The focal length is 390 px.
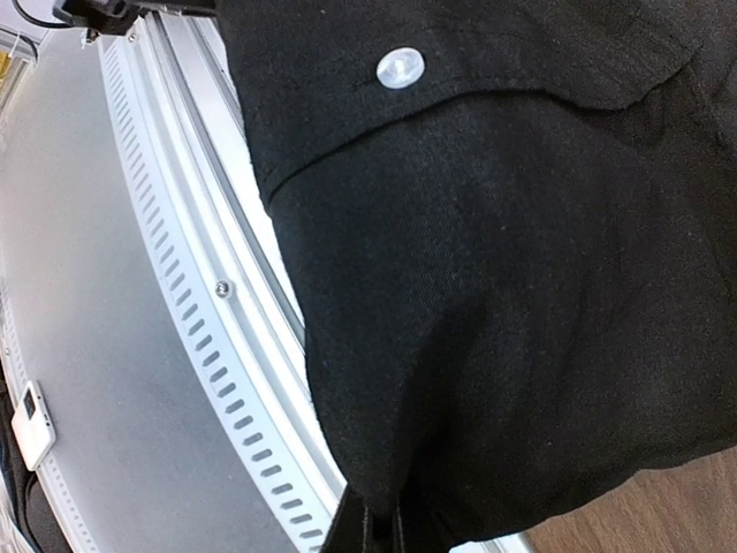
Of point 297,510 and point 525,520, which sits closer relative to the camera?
point 525,520

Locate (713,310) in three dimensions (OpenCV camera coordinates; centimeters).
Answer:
(11.1, 1.2, 9.4)

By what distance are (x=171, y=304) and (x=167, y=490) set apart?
147 millimetres

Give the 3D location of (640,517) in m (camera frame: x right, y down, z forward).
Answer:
(0.130, 0.118, 0.133)

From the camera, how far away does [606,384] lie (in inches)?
3.76

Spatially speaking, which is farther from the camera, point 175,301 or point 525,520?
point 175,301

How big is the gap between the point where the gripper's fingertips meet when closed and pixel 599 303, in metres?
0.078

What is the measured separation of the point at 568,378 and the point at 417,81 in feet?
0.279

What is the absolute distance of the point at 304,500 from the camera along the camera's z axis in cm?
19.5

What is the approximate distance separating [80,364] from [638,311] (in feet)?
1.325

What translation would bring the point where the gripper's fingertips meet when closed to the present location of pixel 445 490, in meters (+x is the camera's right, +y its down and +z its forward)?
(0.016, -0.001, -0.006)

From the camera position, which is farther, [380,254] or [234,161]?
[234,161]

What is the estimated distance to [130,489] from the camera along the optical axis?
10.15 inches

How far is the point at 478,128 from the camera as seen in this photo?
0.274 ft

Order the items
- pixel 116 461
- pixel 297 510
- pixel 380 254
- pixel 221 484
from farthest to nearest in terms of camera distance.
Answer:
pixel 116 461
pixel 221 484
pixel 297 510
pixel 380 254

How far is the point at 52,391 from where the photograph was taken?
31.4 centimetres

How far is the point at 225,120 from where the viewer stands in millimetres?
223

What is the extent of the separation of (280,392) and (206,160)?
149 mm

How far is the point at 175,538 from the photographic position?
0.782 ft

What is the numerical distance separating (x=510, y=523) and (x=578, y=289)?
0.069 meters

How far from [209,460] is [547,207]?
0.797ft

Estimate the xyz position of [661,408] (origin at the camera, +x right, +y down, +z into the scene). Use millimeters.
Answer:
(88, 41, 92)

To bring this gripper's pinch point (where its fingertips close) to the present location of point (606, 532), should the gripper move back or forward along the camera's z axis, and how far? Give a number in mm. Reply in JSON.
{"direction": "forward", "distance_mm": 47}

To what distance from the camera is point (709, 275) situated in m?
0.096

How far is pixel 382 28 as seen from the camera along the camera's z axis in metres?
0.089

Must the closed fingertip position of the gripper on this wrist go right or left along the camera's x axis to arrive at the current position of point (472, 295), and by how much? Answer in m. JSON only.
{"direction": "right", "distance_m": 0.019}

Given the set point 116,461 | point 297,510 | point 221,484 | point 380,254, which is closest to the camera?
point 380,254
